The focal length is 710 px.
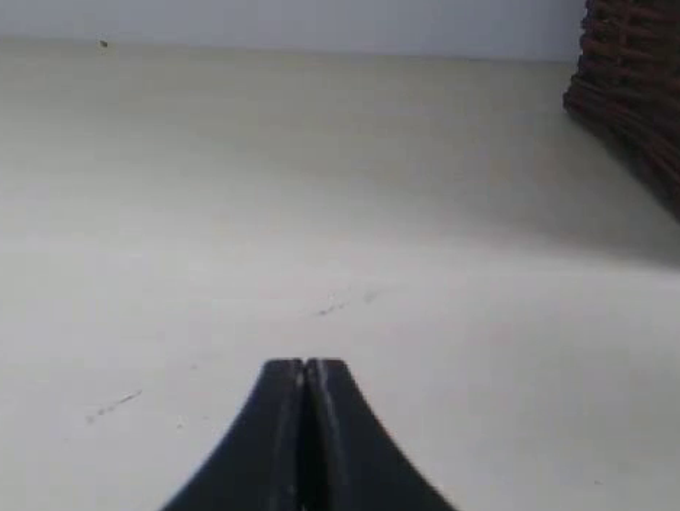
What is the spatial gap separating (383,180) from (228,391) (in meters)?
0.210

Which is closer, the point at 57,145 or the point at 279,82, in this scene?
the point at 57,145

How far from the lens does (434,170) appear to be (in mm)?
505

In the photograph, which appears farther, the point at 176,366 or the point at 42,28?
the point at 42,28

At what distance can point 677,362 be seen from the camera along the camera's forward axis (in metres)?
0.367

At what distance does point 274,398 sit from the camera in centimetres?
10.0

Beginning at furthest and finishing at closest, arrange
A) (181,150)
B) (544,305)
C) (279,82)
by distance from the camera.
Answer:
1. (279,82)
2. (181,150)
3. (544,305)

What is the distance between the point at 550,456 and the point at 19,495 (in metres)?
0.222

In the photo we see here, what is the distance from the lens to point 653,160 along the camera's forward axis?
484 mm

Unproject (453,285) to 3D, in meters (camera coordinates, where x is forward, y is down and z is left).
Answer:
(0.406, 0.016, -0.063)

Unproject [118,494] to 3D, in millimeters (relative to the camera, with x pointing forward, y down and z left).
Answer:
(294, 97, 91)

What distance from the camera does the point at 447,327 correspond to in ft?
1.243

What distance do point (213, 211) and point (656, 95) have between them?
0.295 m

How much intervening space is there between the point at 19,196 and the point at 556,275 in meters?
0.340

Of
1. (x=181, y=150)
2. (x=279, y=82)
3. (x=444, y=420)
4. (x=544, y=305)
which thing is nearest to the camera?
(x=444, y=420)

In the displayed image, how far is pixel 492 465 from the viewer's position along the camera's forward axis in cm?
31.4

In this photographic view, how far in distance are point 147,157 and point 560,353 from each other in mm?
309

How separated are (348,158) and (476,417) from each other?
236mm

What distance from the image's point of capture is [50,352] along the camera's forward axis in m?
0.353

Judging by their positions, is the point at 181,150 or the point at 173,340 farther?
the point at 181,150

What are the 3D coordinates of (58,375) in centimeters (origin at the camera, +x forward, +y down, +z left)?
(34.1, 5.7, 13.5)

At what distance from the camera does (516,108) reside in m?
0.587

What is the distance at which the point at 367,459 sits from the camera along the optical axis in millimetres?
86
